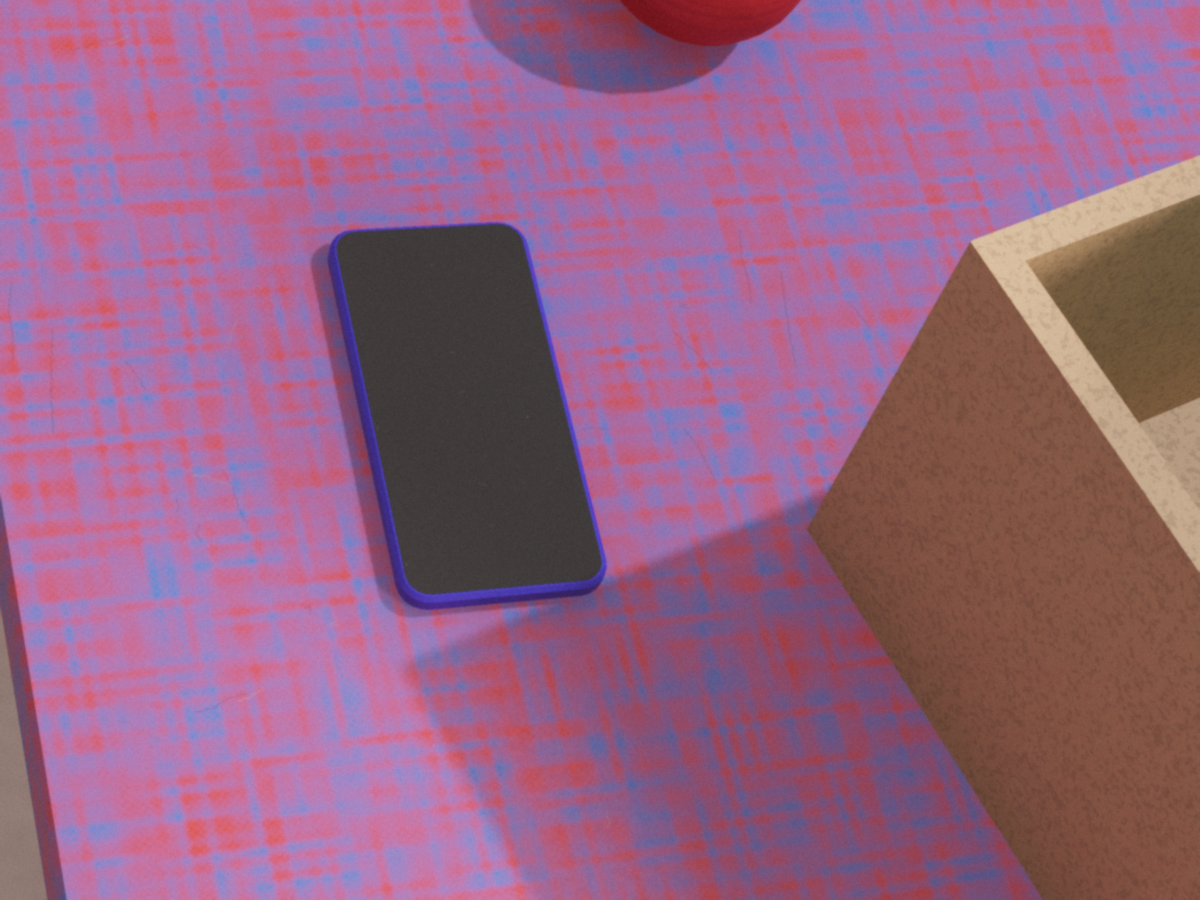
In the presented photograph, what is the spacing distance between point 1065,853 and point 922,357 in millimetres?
163

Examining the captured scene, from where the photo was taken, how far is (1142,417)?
1.063m

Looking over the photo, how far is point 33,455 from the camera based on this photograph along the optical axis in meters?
0.964

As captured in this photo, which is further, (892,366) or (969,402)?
(892,366)

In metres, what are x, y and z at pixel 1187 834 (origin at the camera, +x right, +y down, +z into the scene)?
(0.171, 0.112, 0.879)

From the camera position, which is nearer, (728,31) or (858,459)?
(858,459)

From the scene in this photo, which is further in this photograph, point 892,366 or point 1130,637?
point 892,366

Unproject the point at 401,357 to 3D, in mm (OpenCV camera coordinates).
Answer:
(-66, -31, 1005)

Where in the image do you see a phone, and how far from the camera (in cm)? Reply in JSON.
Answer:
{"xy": [464, 416], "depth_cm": 99.8}

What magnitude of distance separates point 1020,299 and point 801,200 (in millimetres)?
231

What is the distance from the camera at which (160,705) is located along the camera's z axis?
3.046 feet

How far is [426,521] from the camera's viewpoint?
974mm

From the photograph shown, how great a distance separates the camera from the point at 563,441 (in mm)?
1002

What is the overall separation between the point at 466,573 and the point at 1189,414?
0.914 ft

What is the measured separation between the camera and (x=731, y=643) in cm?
98.6

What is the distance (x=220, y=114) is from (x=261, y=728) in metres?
0.236

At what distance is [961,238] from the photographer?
1.096 m

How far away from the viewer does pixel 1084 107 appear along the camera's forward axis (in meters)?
1.142
